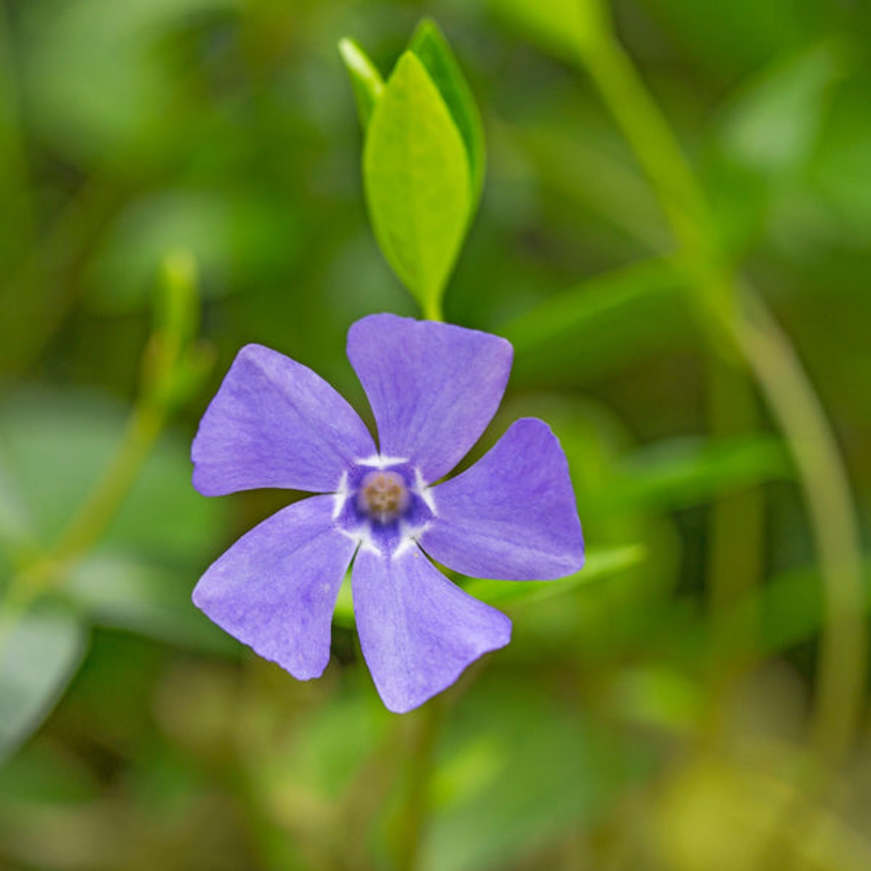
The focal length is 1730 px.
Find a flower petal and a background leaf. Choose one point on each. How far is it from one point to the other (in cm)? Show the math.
Flower petal: at (276, 428), depth ≈ 12.9 cm
Background leaf: at (453, 97), depth ≈ 13.9 cm
Difference across the image ≈ 3.0 cm
Depth difference = 13.9 − 12.9 = 1.0 cm
Straight-line distance = √(difference across the image² + depth difference²) = √(3.0² + 1.0²) = 3.2 cm
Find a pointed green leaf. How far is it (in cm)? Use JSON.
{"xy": [415, 183], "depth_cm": 13.6}
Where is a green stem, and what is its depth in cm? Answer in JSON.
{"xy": [773, 382], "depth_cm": 18.7}
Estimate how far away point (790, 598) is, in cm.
19.6
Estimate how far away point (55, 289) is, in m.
0.237
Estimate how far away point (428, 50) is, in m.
0.137
